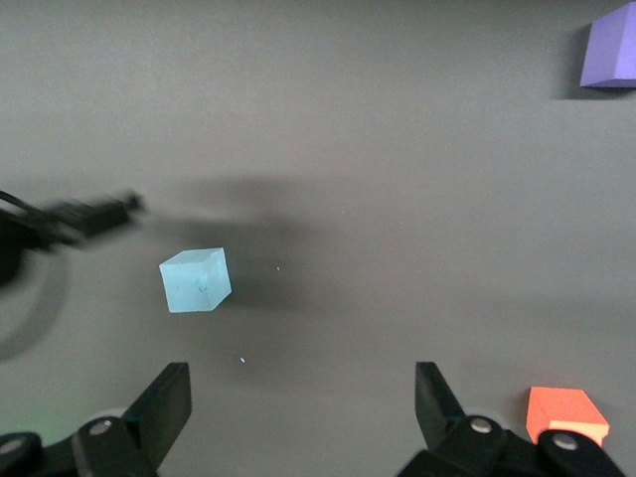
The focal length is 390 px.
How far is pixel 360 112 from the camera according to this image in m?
0.424

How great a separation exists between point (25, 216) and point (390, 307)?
378 mm

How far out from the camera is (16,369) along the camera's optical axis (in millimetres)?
608

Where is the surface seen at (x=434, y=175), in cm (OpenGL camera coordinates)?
(12.8, 7.2, -42.9)

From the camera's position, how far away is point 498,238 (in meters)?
0.437

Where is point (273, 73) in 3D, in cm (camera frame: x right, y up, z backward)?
(-5.2, 18.6, -42.7)

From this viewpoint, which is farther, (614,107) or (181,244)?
(181,244)

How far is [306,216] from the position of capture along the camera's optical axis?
466mm

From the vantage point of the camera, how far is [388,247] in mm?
460

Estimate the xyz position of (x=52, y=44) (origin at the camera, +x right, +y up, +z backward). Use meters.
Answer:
(-0.322, 0.235, -0.458)

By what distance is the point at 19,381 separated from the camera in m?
0.613

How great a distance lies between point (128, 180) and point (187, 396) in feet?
1.356

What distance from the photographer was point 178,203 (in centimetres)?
48.9

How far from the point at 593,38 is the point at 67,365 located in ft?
2.600

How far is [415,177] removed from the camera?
17.05 inches

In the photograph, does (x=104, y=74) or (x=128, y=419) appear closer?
(x=128, y=419)

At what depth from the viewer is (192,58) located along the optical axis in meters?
0.437

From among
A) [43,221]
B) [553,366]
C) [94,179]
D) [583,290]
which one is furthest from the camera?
[94,179]

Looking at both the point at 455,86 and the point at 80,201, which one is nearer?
the point at 455,86

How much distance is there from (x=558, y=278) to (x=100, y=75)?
59.1 cm

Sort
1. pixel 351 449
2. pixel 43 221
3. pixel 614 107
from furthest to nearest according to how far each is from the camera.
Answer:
pixel 351 449 > pixel 614 107 > pixel 43 221

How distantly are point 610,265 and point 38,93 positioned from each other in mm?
712

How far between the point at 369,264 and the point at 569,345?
258 millimetres
